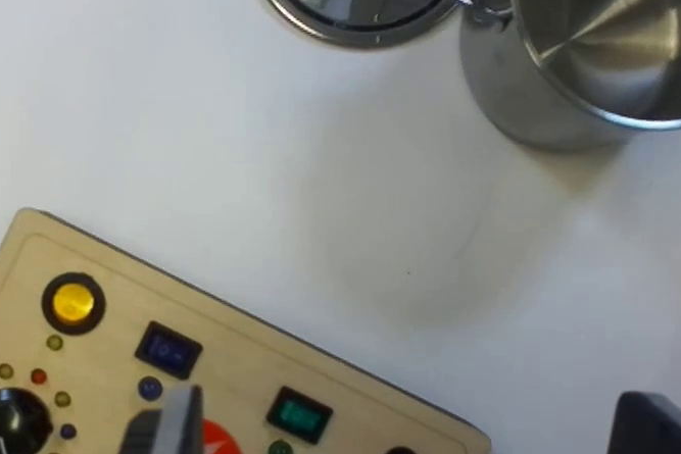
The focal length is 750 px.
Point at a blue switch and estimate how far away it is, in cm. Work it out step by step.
Pixel: (169, 350)
Opposite edges: (142, 338), (195, 364)
Size in the image = √((195 − 142)² + (364 − 338)²) = 59 px
Real size ≈ 2.1 cm
Distance from the camera = focal length × real size / size in the image = 750 × 2.1 / 59 = 26.7 cm
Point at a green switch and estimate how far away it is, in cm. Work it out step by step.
Pixel: (298, 413)
Opposite edges: (273, 402), (325, 428)
Size in the image = √((325 − 273)² + (428 − 402)²) = 58 px
Real size ≈ 2.1 cm
Distance from the camera = focal length × real size / size in the image = 750 × 2.1 / 58 = 27.2 cm
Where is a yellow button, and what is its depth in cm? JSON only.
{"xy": [75, 304], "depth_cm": 26.9}
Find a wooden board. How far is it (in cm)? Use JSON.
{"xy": [233, 372], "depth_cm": 27.3}
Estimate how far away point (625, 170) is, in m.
0.298
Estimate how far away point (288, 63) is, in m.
0.293
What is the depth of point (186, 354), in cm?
27.1
